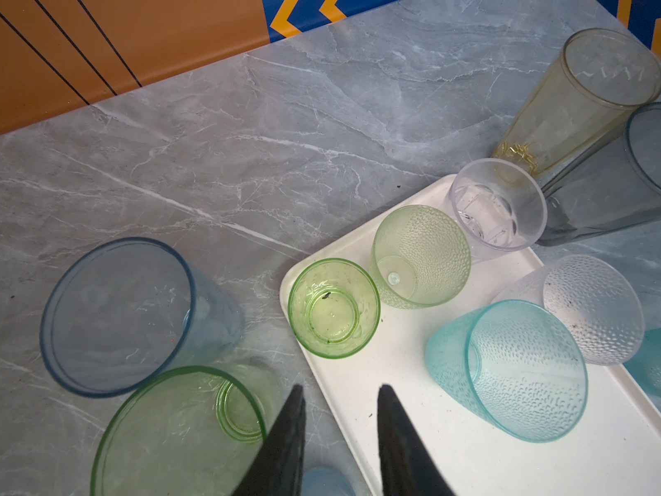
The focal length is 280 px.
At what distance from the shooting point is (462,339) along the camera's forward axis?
0.183m

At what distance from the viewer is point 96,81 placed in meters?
0.387

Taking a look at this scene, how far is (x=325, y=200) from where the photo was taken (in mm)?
340

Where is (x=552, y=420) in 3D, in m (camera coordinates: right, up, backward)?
(0.135, -0.098, -0.165)

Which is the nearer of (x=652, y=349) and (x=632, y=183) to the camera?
(x=632, y=183)

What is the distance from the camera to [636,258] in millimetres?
318

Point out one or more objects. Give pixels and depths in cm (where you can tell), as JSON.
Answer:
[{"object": "glasses", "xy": [333, 307]}, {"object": "tray", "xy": [514, 464], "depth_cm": 25.7}]

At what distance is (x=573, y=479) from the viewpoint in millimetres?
253

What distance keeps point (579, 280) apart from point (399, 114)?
27.8 cm

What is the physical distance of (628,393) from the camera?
0.270 metres

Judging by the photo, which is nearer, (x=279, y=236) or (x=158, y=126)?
(x=279, y=236)

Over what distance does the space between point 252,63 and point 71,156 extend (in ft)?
0.845

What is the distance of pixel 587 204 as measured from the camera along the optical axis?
0.791 ft

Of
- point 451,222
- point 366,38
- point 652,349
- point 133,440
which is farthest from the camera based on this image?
point 366,38

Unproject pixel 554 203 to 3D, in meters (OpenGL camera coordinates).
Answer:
(0.231, 0.043, -0.275)

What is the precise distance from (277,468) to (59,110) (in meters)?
0.537

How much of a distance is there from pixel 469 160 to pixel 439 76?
13.7cm

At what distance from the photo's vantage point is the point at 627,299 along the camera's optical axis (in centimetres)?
20.2
